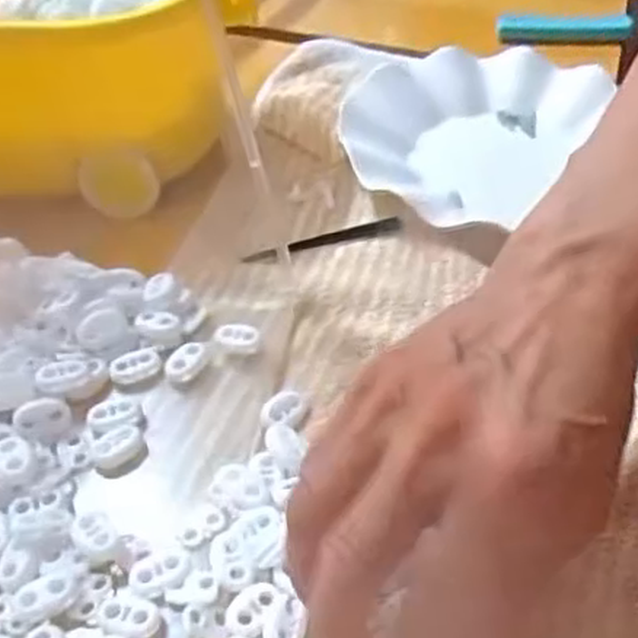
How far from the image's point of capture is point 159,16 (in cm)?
40.7

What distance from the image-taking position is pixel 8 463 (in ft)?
1.084

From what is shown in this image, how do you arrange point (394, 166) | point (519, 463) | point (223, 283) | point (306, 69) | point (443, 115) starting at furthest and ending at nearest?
point (306, 69)
point (443, 115)
point (394, 166)
point (223, 283)
point (519, 463)

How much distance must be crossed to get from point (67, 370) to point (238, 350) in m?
0.073

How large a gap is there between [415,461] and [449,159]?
12.05 inches

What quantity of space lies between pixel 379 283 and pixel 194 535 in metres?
0.169

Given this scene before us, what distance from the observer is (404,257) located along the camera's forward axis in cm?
44.5

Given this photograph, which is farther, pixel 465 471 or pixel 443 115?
pixel 443 115

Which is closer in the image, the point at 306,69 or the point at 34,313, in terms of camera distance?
the point at 34,313

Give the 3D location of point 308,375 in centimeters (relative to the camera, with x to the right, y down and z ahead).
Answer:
(-0.5, 2.6, 38.7)

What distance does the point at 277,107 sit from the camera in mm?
553

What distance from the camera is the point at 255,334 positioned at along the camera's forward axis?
38.6 cm

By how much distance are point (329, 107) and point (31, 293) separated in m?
0.238

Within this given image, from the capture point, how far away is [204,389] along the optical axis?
37.8cm

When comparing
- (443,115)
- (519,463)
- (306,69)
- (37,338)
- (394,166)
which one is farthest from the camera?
(306,69)

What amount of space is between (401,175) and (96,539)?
26.9 cm

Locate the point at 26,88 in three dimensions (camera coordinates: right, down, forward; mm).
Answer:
(-132, -102, 420)

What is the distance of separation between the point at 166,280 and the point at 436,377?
189mm

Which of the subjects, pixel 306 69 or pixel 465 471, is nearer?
pixel 465 471

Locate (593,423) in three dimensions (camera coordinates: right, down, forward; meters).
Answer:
(0.081, 0.030, 0.242)

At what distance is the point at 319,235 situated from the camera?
458mm

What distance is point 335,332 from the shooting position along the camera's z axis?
1.326 feet

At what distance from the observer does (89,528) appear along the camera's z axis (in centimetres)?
30.5
